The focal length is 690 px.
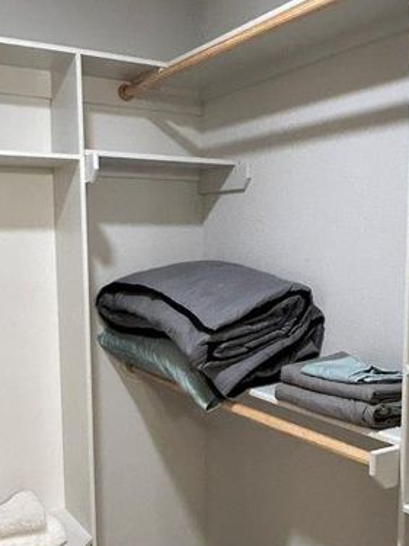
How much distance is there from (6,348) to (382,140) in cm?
150

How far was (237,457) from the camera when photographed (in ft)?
8.73

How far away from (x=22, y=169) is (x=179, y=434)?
122cm

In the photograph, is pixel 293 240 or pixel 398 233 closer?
pixel 398 233

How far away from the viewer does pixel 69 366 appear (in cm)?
252

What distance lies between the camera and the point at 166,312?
213cm

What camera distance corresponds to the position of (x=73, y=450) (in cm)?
253

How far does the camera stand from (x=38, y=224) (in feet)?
8.40

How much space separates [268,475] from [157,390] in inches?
23.4

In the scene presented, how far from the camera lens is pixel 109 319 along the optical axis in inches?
99.8

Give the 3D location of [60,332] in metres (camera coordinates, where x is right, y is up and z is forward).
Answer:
(-0.54, -0.23, 2.60)

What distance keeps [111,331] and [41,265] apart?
349mm

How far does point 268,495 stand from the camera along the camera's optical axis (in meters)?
2.47

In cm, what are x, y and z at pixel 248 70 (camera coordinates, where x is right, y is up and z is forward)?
(15, 70, 242)

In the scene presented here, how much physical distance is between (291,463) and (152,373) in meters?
0.58

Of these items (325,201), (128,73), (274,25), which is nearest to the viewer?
(274,25)

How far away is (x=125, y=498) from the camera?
2.75m

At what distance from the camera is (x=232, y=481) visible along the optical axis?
2.71 m

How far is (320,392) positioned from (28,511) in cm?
122

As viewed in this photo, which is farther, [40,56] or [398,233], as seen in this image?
[40,56]

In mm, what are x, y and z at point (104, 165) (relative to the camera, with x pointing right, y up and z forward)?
(-363, 388, 2558)

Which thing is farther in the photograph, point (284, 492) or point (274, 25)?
point (284, 492)

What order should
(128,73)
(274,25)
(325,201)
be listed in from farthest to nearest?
(128,73), (325,201), (274,25)
